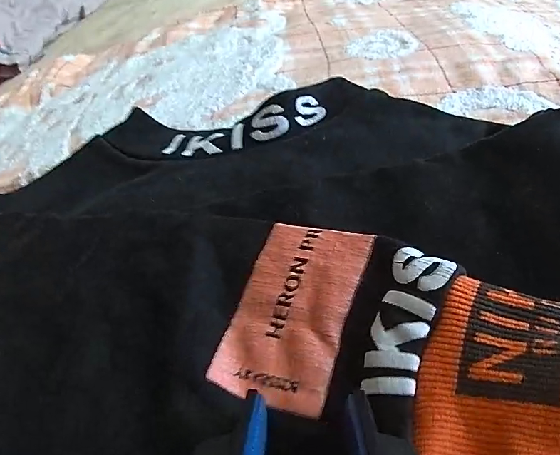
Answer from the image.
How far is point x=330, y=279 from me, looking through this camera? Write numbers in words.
Fifteen centimetres.
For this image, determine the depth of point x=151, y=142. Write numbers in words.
Twenty-five centimetres.
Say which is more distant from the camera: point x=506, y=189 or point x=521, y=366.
Point x=506, y=189.
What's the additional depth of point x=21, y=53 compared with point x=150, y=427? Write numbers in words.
Fifty-three centimetres.
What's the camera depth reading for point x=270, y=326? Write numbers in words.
Fifteen centimetres.
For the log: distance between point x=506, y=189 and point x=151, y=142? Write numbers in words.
Twenty centimetres.
